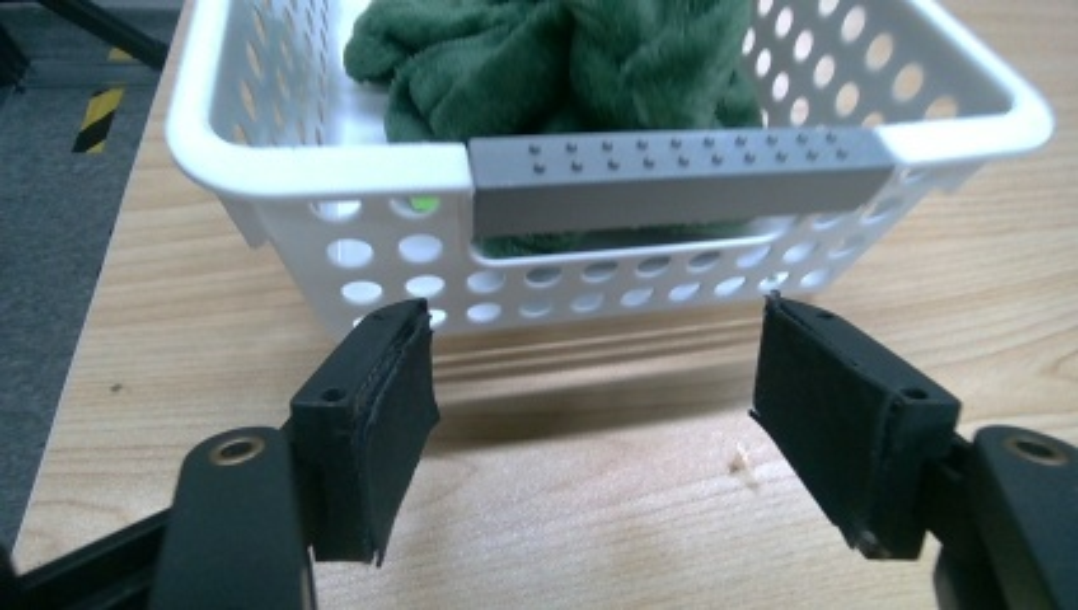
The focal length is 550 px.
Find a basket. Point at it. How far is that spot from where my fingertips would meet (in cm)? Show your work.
Where the fingertips would meet: at (586, 341), depth ~ 11.4 cm
Basket: at (896, 105), depth ~ 14.9 cm
Ahead = object depth - fingertip depth = 14.9 - 11.4 = 3.5 cm
Right of the fingertips ~ 8.7 cm
Down from the fingertips ~ -6.2 cm
Straight-line distance = sqrt(ahead**2 + right**2 + down**2) = sqrt(3.5**2 + 8.7**2 + (-6.2)**2) = 11.2 cm
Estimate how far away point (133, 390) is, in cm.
14.3
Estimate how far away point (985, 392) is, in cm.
16.6
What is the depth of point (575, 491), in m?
0.14
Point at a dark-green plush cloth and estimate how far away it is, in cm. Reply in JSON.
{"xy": [497, 67], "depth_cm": 14.8}
